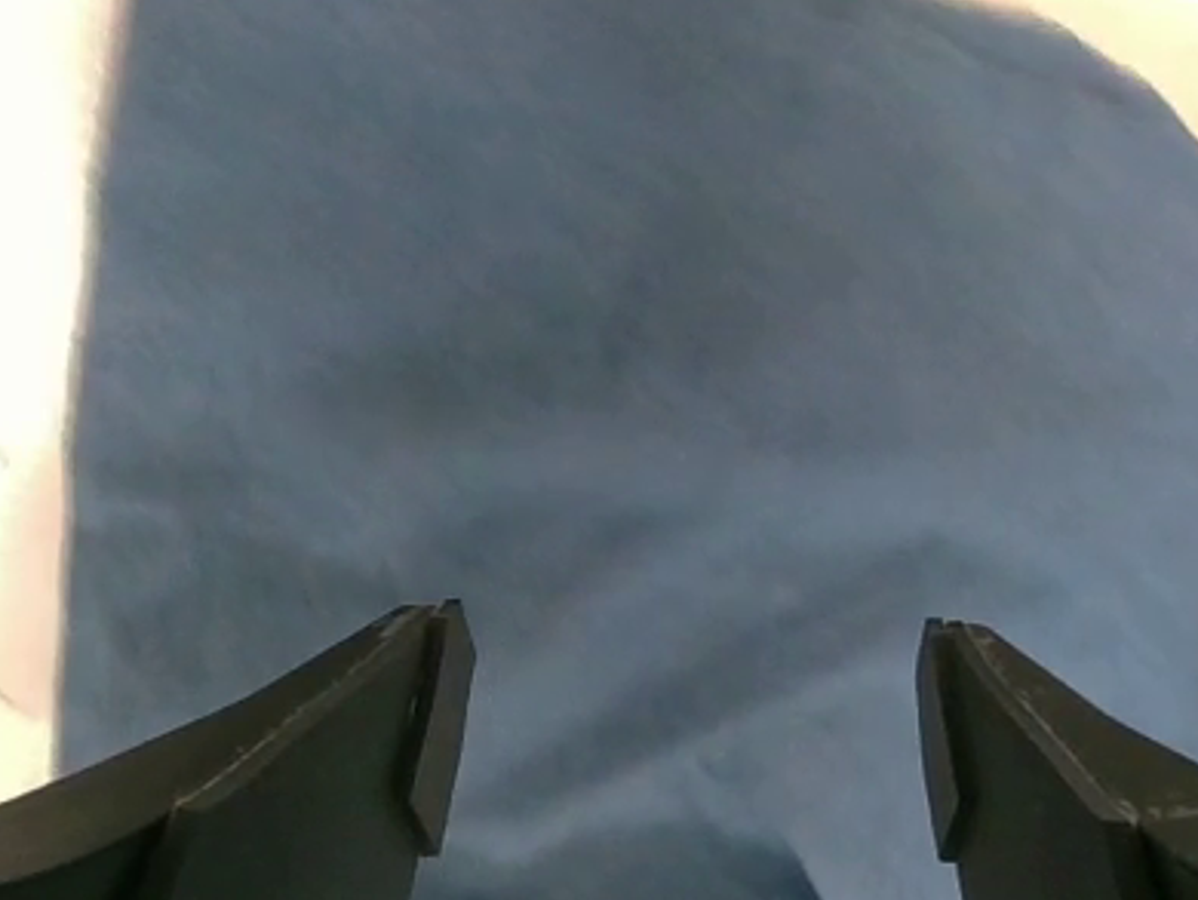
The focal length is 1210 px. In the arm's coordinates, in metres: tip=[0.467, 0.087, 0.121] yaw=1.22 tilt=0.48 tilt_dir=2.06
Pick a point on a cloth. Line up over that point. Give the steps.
Cloth: at (655, 287)
Going straight down, the gripper lands at: (531, 333)
Gap right in the picture ≈ 0.025 m
Gap up in the picture ≈ 0.006 m
Picture right, in the arm's axes = (cos(yaw), sin(yaw)) = (cos(1.22), sin(1.22)) = (0.344, 0.939)
Picture up, in the arm's axes = (-sin(yaw), cos(yaw)) = (-0.939, 0.344)
Move = gap right × picture right + gap up × picture up = 0.025 × (0.344, 0.939) + 0.006 × (-0.939, 0.344) = (0.003, 0.026) m
Target = tip + move = (0.467, 0.087) + (0.003, 0.026) = (0.470, 0.113) m
Length of the move = √(0.003² + 0.026²) = 0.026 m
Lined up already (within 0.02 m)? 0.026 ≥ 0.02, so no
